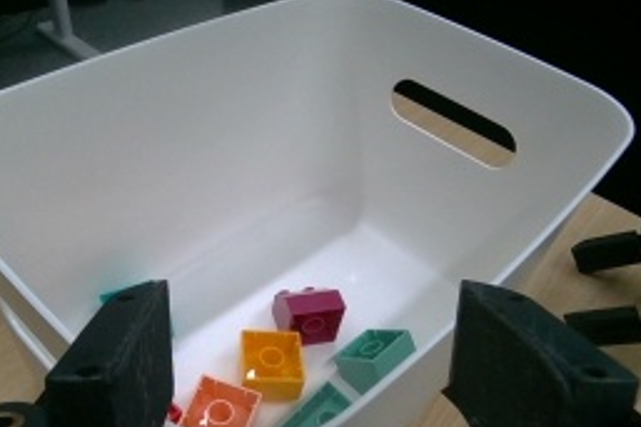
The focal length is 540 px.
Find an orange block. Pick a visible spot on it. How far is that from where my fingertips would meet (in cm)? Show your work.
Where the fingertips would meet: pixel (306, 329), depth ~ 11.4 cm
Orange block: pixel (225, 403), depth ~ 26.3 cm
Ahead = object depth - fingertip depth = 26.3 - 11.4 = 14.9 cm
Right of the fingertips ~ -2.6 cm
Down from the fingertips ~ 4.6 cm
Distance = sqrt(ahead**2 + right**2 + down**2) = sqrt(14.9**2 + (-2.6)**2 + 4.6**2) = 15.8 cm
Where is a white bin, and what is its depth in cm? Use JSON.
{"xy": [205, 161], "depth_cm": 31.3}
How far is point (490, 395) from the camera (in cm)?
8.8
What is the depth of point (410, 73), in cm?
31.4
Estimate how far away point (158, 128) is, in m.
0.275
